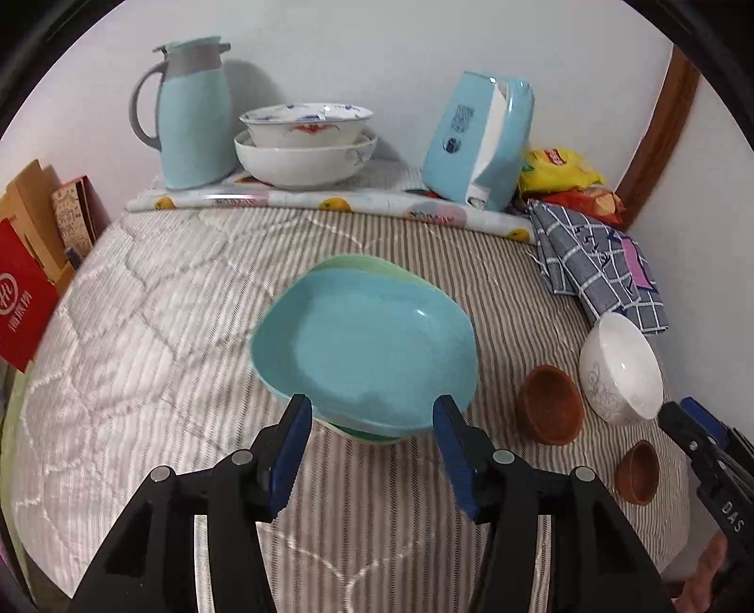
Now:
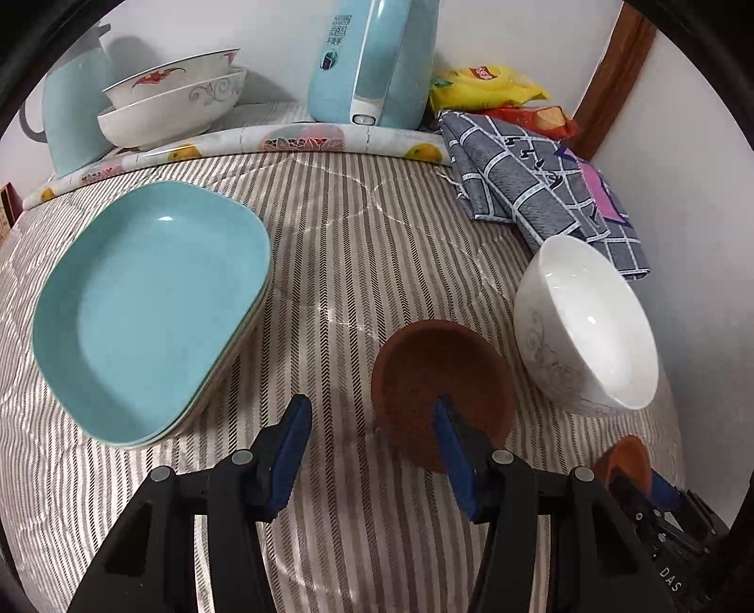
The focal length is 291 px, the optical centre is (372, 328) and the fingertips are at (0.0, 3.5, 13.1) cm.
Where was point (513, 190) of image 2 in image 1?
[581, 276]
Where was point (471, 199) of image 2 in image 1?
[552, 278]
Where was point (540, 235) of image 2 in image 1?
[597, 310]
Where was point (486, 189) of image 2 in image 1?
[562, 271]
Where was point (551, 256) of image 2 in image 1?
[604, 327]
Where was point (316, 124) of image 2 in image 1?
[446, 203]
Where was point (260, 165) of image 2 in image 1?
[404, 231]
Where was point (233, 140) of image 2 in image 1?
[383, 205]
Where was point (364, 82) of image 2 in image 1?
[485, 175]
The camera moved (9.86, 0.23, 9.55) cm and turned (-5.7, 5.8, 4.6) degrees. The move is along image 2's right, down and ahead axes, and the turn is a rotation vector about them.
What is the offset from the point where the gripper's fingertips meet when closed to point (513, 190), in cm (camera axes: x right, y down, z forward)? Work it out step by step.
Same point in image 1: (581, 276)
Lens distortion: too large to triangulate
Depth by eye ≈ 19.0 cm
Right of the camera ≈ 11.1 cm
Down from the camera ≈ -10.8 cm
From the fingertips = (right, down, depth) − fingertips = (11.1, -10.8, 19.0) − (0.0, 3.5, 13.1) = (11.1, -14.3, 5.9) cm
Between the fingers? no
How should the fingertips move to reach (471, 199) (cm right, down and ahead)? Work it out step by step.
Same point in image 1: (552, 278)
Lens distortion: too large to triangulate
Depth by eye ≈ 22.7 cm
Right of the camera ≈ 8.8 cm
Down from the camera ≈ -11.3 cm
From the fingertips = (right, down, depth) − fingertips = (8.8, -11.3, 22.7) − (0.0, 3.5, 13.1) = (8.8, -14.8, 9.6) cm
Between the fingers? no
